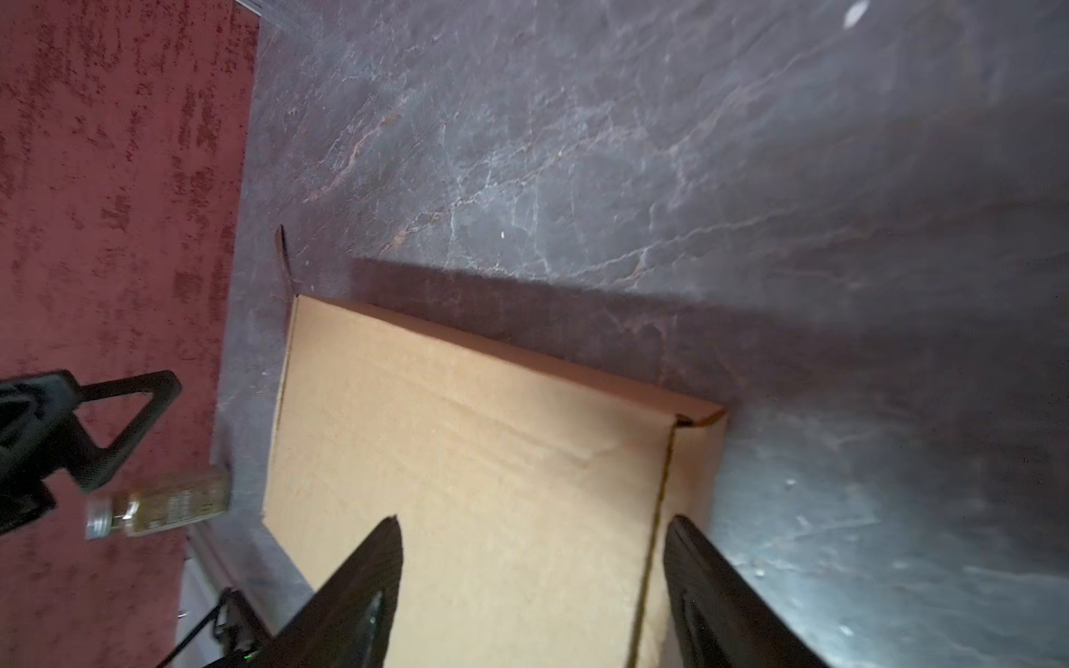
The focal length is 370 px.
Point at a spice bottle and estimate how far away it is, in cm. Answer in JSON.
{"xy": [180, 499], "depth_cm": 43.0}
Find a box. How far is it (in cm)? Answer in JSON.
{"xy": [532, 462], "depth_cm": 14.4}
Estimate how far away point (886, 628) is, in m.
0.120
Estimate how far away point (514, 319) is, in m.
0.219
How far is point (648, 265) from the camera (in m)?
0.174
